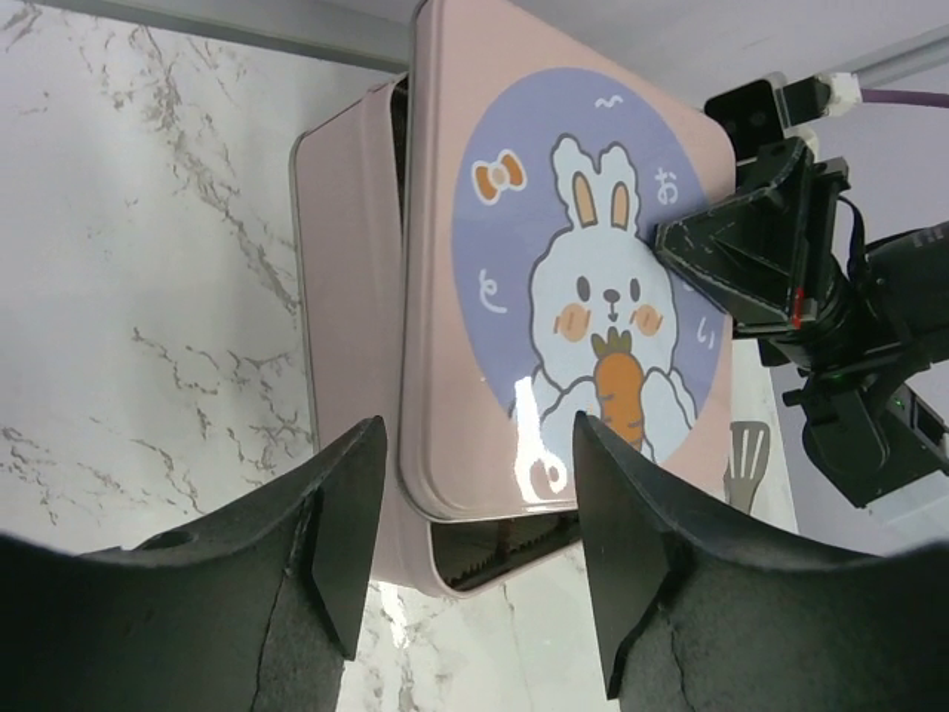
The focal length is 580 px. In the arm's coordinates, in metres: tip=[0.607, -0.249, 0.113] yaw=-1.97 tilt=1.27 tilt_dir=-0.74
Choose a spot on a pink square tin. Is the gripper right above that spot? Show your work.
Pink square tin: pixel (490, 297)
Where the gripper would land: (414, 438)
Error right in the picture: about 0.022 m
Error up in the picture: about 0.045 m
Picture right, in the arm's axes = (cos(yaw), sin(yaw)) = (cos(-1.97), sin(-1.97)) = (-0.389, -0.921)
Picture up, in the arm's axes = (-sin(yaw), cos(yaw)) = (0.921, -0.389)
Move = error right * picture right + error up * picture up = 0.022 * (-0.389, -0.921) + 0.045 * (0.921, -0.389) = (0.033, -0.038) m
Goal = tip + move = (0.607, -0.249) + (0.033, -0.038) = (0.640, -0.287) m
Length of the move = sqrt(0.033^2 + (-0.038)^2) = 0.050 m
Lined up (within 0.02 m)? 0.050 >= 0.02, so no
